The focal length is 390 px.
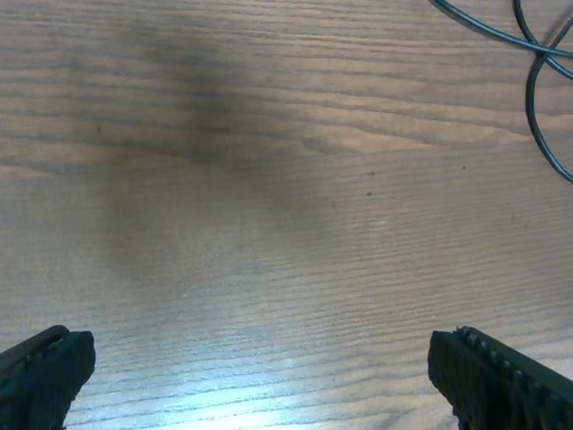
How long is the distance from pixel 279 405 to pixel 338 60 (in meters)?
0.244

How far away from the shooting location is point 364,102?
293 mm

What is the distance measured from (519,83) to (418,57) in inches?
3.83

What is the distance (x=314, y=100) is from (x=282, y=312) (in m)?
0.150

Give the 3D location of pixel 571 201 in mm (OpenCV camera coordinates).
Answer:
(235, -11, 331)

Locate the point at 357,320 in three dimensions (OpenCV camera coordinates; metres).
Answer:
(0.047, 0.071, 0.263)

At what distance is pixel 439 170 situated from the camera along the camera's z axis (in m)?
0.301

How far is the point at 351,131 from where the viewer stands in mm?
286

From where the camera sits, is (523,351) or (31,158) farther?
(523,351)

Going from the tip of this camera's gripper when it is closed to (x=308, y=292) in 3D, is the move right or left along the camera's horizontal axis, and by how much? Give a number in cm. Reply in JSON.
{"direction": "right", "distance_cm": 2.0}

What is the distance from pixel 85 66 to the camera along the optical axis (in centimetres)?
24.0

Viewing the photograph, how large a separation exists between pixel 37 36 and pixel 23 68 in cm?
2.4

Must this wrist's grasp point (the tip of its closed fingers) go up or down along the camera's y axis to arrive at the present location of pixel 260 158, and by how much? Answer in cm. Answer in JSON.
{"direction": "up", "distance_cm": 7.2}

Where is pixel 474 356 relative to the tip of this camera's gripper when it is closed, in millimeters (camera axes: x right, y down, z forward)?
(44, -5, -15)

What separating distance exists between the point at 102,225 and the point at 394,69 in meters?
0.241

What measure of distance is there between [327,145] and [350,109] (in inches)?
1.36

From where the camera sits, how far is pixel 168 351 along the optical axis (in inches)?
8.94

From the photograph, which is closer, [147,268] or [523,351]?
[147,268]

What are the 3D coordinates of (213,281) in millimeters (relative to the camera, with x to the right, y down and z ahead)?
(-46, 41, 241)

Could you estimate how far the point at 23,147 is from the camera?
0.222 m

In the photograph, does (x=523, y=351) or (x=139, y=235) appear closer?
(x=139, y=235)

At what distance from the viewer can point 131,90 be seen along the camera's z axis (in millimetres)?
246

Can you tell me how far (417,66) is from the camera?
0.312 m

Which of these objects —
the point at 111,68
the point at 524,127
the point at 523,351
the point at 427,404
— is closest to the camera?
the point at 111,68

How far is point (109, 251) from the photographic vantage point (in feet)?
0.744

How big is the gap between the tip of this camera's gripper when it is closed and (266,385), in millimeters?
162

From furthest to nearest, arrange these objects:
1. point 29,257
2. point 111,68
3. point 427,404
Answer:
point 427,404
point 111,68
point 29,257
